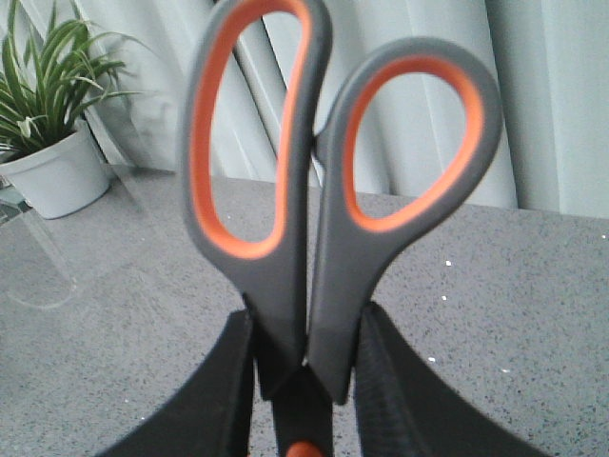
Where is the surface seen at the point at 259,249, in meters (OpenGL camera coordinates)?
(-0.011, -0.007, -0.104)

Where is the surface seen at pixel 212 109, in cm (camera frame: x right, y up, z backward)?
(-2.2, 2.5, -10.8)

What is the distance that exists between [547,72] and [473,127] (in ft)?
1.28

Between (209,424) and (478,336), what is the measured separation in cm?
34.0

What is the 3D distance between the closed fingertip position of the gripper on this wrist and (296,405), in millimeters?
14

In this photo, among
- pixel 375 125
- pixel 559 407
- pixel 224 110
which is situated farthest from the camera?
pixel 224 110

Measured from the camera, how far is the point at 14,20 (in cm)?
85.4

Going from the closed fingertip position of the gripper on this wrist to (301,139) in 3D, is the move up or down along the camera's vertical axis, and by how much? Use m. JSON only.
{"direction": "up", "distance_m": 0.049}

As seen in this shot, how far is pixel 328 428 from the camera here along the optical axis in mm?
111

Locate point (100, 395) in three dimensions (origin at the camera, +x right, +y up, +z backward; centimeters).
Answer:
(-19.4, -16.6, -44.1)

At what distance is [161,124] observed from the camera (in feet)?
2.77

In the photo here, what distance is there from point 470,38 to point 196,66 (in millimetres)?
397

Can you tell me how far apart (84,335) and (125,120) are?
50.6 cm

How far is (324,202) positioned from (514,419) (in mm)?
274

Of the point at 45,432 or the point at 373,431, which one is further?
the point at 45,432

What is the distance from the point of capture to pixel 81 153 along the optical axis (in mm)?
868

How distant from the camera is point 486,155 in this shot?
95 millimetres

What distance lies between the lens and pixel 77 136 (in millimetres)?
859

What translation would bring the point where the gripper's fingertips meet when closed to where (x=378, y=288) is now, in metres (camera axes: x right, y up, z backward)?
(0.067, -0.036, -0.334)

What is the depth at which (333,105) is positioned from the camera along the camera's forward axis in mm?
98

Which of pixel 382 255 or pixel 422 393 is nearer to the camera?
pixel 422 393

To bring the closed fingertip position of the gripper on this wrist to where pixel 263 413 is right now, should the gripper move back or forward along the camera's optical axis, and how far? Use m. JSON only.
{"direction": "forward", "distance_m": 0.251}

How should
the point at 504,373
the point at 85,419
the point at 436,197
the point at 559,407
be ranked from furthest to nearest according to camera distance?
the point at 85,419, the point at 504,373, the point at 559,407, the point at 436,197

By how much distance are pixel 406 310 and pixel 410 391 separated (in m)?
0.35

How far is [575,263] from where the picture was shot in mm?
406

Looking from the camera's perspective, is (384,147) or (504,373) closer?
(504,373)

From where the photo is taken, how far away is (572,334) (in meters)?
0.34
